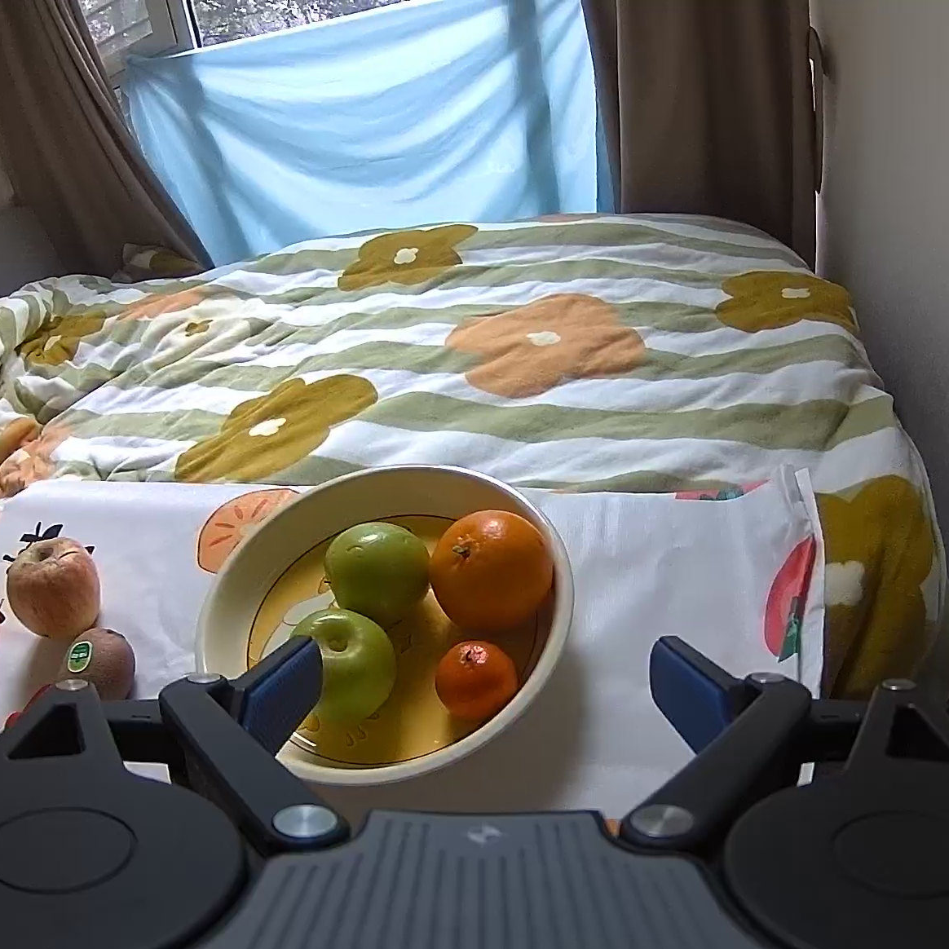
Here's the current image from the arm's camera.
> If the arm must grab whichever item is horizontally nearer the right edge of the image, which does it take, the brownish apple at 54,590 or the orange at 493,568?
Options: the orange | the brownish apple
the orange
> If I want to set a napkin beside the brownish apple on the side facing the orange at 493,568, which side of the brownish apple is that in the image, right or left?
Options: right | left
right
